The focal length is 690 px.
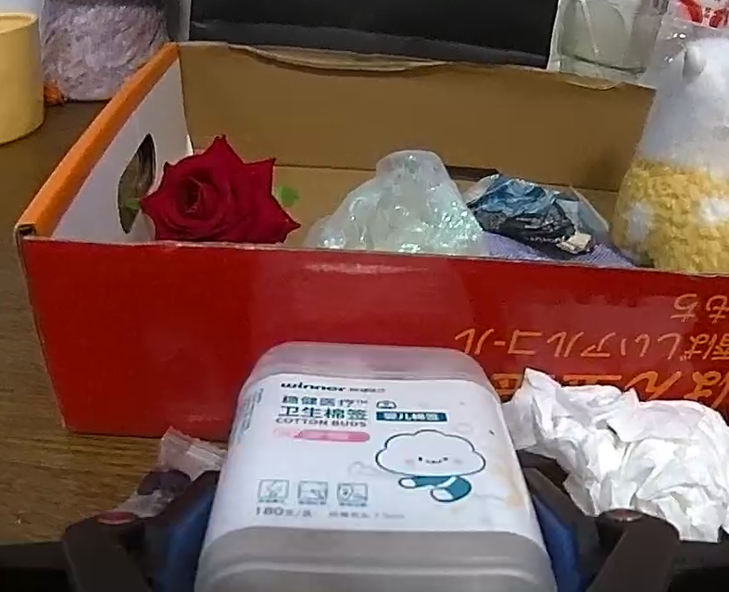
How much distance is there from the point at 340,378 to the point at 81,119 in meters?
0.39

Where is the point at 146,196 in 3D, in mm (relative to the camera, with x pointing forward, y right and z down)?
(271, -88, -41)

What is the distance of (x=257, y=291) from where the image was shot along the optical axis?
17.6cm

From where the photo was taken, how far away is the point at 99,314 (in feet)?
0.58

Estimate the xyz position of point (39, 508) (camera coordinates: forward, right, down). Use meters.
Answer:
(0.180, -0.096, 0.062)

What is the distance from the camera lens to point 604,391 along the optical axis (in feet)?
0.65

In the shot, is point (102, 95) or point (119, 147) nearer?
point (119, 147)

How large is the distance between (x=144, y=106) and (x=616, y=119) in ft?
0.90

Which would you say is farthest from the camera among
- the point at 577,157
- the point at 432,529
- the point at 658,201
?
the point at 577,157

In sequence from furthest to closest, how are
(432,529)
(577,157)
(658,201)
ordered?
(577,157), (658,201), (432,529)

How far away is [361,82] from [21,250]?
25.3 centimetres

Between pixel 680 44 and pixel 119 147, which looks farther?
pixel 680 44

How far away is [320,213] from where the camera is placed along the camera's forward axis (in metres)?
0.35

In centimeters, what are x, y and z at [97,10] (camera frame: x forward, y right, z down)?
(45.8, -19.9, -21.3)

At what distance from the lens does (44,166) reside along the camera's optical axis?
1.269 ft

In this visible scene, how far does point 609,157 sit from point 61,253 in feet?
1.13

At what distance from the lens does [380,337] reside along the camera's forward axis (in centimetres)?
18.8

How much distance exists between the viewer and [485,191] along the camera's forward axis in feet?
1.05

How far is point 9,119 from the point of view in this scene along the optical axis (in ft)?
1.35

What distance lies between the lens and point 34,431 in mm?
206

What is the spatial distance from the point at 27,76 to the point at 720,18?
54.9cm

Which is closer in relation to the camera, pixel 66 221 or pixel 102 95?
pixel 66 221

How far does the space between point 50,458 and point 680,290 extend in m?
0.20
